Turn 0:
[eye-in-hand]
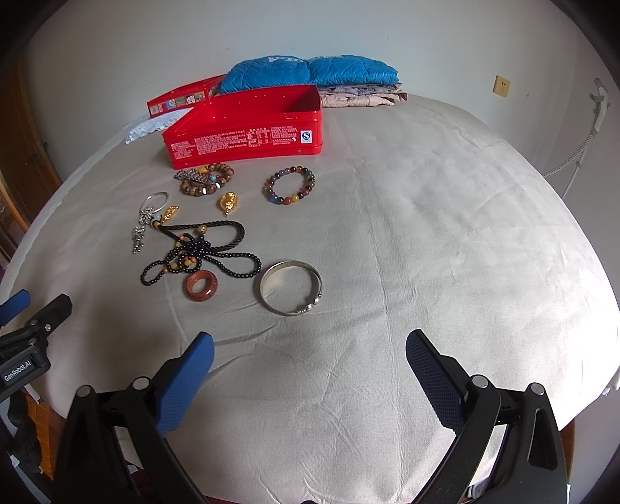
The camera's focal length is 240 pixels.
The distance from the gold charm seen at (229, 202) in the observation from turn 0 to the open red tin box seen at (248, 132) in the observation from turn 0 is 124 millimeters.
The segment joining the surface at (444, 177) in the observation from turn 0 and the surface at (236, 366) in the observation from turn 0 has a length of 346 millimeters.
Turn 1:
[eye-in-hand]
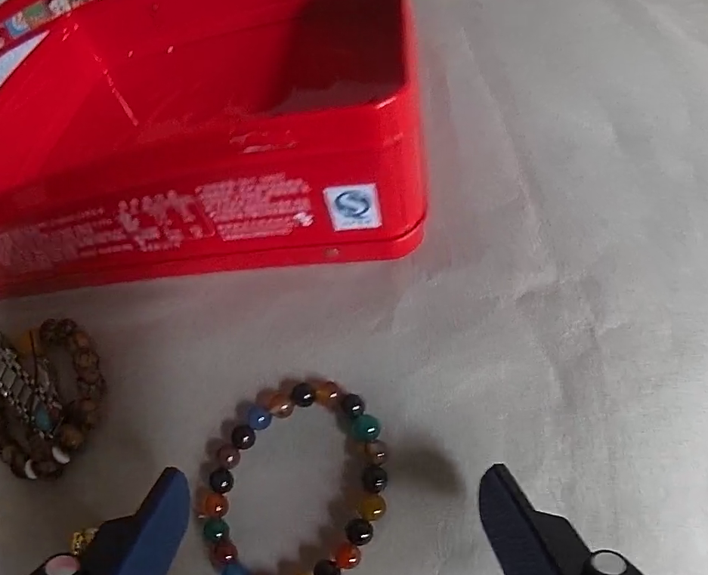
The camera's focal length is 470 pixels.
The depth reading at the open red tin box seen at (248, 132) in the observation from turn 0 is 289 millimeters.
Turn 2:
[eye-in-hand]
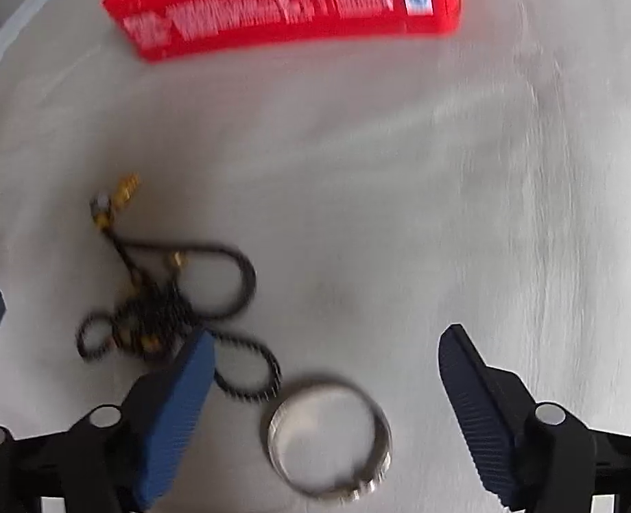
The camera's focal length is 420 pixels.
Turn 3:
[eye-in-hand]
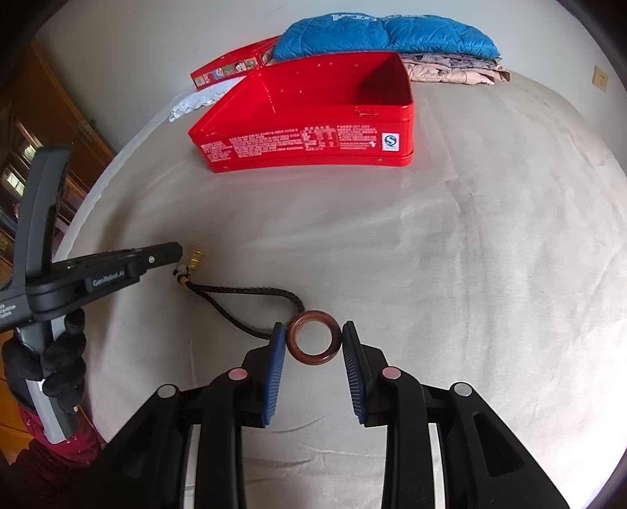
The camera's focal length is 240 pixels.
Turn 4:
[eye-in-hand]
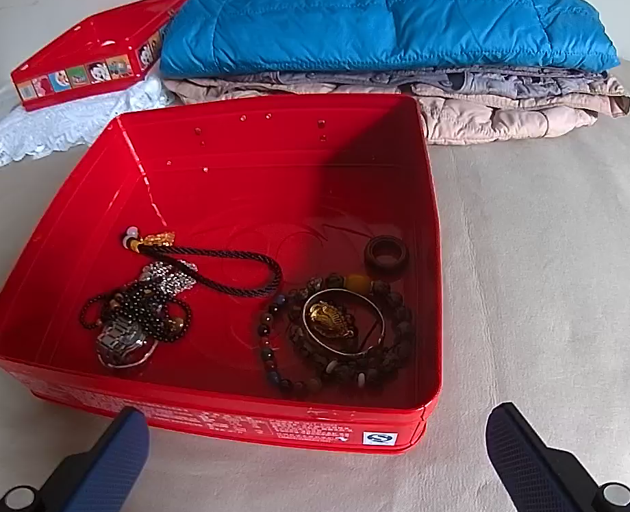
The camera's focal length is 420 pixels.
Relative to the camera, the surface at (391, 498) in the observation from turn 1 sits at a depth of 124 millimeters.
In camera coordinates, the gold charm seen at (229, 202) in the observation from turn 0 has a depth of 247 millimeters.
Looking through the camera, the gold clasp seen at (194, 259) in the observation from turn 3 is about 211 millimeters away.
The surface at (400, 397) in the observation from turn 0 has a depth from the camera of 133 millimeters.
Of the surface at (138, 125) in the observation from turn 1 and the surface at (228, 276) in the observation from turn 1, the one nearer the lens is the surface at (228, 276) in the observation from turn 1.
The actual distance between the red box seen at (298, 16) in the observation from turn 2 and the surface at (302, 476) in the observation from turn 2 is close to 246 millimeters.
